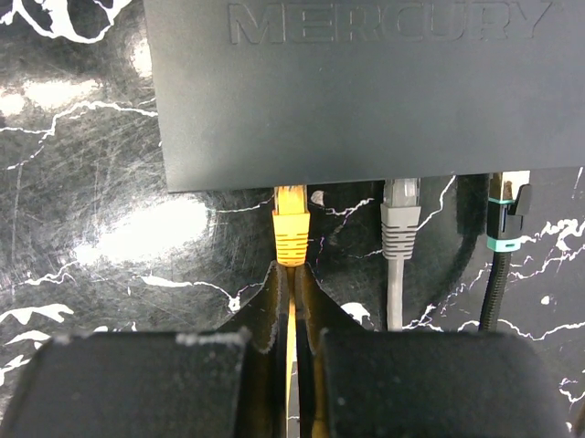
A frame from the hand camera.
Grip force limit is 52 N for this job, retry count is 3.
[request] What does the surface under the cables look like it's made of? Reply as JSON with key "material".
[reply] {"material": "black marble or marble-look stone with white veins"}
[request] the switch port @ (292, 181) further than 90 millimetres from cam
[reply] Yes
[request] What's the distance to the plug @ (291, 233) from the camera position? Answer in mm.
[reply] 137 millimetres from the camera.
[request] How long would a straight line from the plug @ (291, 233) to the switch port @ (292, 181) be? Answer in mm.
[reply] ~25 millimetres
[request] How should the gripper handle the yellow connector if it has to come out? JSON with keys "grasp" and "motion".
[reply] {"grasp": "hold the connector body or boot gently, not the thin cable, and press any locking tab first", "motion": "pull straight away from the box without twisting"}
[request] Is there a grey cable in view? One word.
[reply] Yes
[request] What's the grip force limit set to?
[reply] 52 N
